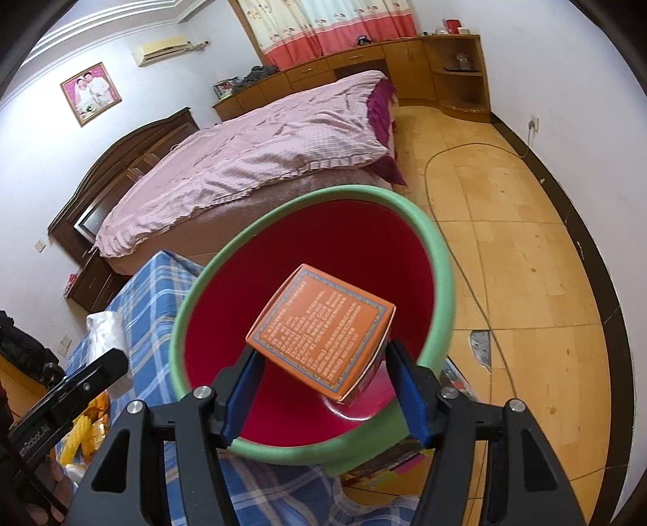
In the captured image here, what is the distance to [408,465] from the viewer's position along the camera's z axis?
277mm

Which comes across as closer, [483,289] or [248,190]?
[248,190]

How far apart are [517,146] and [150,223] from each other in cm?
212.8

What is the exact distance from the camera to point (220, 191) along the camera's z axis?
70.7 cm

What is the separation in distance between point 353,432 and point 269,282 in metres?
0.215

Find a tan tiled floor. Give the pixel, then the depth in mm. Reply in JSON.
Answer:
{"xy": [505, 211], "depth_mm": 861}

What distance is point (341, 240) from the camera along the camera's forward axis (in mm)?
266

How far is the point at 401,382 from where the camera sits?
0.091m

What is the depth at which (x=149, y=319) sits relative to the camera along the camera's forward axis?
282mm

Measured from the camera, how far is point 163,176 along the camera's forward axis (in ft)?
4.835

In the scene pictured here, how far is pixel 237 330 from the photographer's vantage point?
275mm

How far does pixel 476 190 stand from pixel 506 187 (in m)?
0.188

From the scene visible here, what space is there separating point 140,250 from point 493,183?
6.167 feet

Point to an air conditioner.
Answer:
(161, 48)

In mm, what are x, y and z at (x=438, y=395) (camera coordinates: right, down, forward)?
(38, 38, 71)

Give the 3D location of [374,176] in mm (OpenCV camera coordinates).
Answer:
(129, -273, 596)

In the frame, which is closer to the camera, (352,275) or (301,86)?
(352,275)

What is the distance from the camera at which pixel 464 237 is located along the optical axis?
0.861 m

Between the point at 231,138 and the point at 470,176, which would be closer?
the point at 470,176
